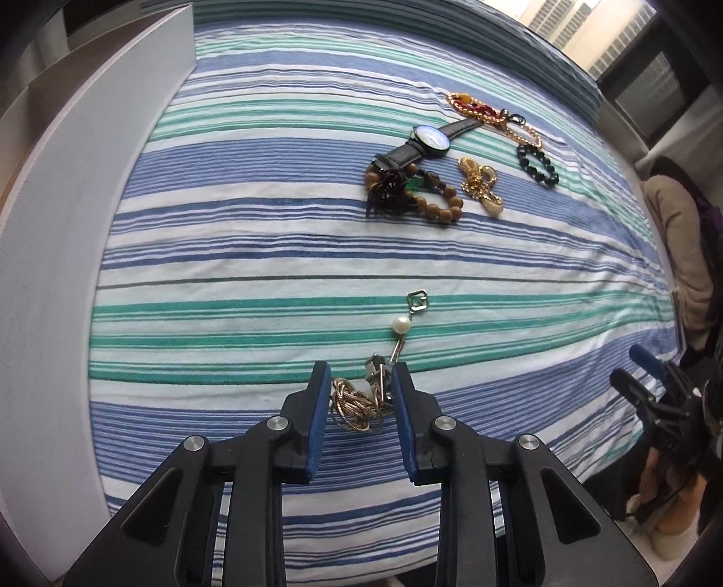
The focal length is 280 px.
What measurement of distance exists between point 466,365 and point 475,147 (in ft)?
0.760

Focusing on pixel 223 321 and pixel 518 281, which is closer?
pixel 223 321

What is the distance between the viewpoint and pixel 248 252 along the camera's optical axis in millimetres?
162

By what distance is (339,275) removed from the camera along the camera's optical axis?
0.172 m

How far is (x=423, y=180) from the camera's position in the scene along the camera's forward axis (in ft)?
0.678

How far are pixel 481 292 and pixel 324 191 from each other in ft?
0.449

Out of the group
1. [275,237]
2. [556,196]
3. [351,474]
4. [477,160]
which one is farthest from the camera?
[556,196]

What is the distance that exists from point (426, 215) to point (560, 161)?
322 mm

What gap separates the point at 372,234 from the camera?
0.610 ft

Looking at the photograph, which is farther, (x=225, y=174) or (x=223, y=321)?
(x=225, y=174)

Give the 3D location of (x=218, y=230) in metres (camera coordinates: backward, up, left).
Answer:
(-0.161, 0.044, 0.092)

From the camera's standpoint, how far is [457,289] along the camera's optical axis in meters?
0.190

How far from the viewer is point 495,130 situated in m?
0.281

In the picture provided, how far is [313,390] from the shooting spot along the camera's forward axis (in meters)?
0.093

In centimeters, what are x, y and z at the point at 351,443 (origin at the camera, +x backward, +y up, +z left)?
(-14.2, -8.3, 0.5)

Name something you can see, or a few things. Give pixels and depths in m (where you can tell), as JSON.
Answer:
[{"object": "pearl", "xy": [400, 324], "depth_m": 0.167}, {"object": "watch", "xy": [429, 137], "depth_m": 0.227}, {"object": "wooden bead bracelet", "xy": [433, 201]}, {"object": "square silver charm", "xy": [417, 300], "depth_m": 0.179}, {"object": "gold brooch", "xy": [481, 185], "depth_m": 0.228}, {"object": "black bead bracelet", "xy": [537, 164]}]

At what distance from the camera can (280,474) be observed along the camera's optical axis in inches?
2.45

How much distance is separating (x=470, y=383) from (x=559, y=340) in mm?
112
